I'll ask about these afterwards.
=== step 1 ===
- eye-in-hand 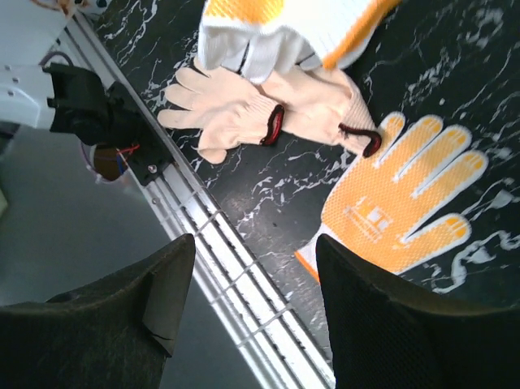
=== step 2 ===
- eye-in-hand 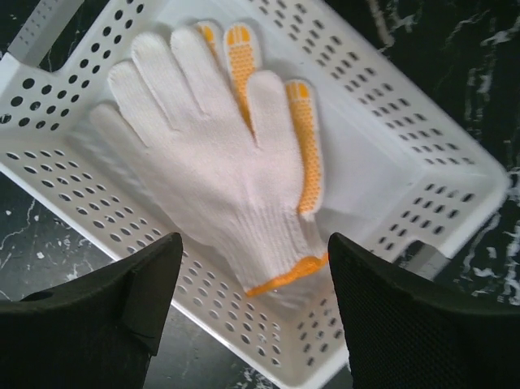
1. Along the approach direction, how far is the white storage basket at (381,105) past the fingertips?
Roughly 124 millimetres
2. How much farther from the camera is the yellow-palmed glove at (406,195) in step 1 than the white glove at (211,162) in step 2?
86 millimetres
